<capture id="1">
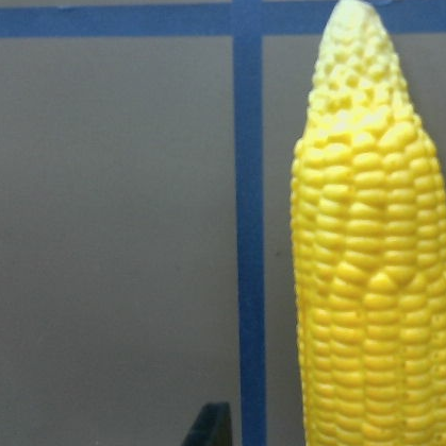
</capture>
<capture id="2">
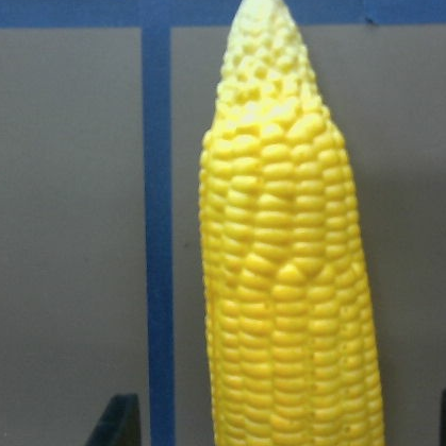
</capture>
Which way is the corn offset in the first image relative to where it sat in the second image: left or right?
right
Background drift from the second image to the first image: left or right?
right
